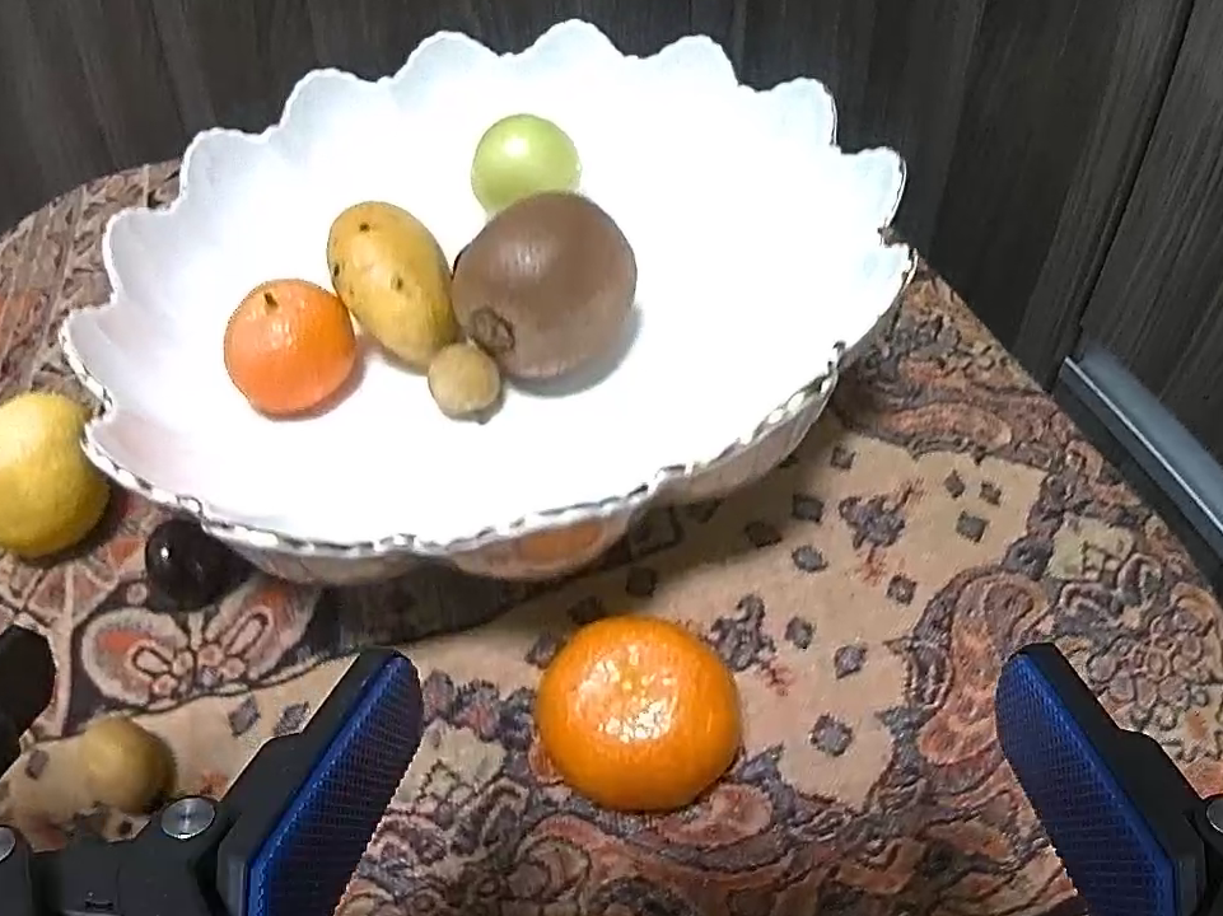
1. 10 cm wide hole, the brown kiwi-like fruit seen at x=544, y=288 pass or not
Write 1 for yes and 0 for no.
1
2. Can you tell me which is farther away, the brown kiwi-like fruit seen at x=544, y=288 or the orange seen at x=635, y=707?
The more distant is the brown kiwi-like fruit.
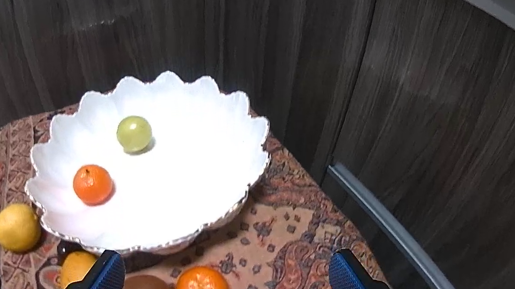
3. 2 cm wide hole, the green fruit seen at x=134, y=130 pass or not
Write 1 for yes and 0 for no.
0
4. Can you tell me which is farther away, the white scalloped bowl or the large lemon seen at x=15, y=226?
The more distant is the white scalloped bowl.
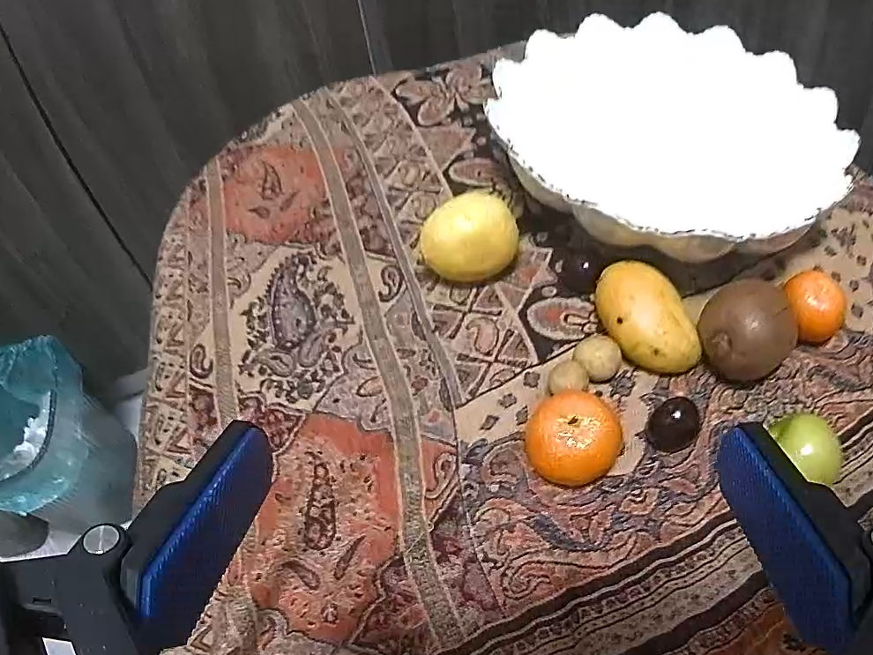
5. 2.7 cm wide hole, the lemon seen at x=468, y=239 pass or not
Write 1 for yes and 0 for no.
0
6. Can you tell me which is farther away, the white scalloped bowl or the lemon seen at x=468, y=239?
The more distant is the white scalloped bowl.
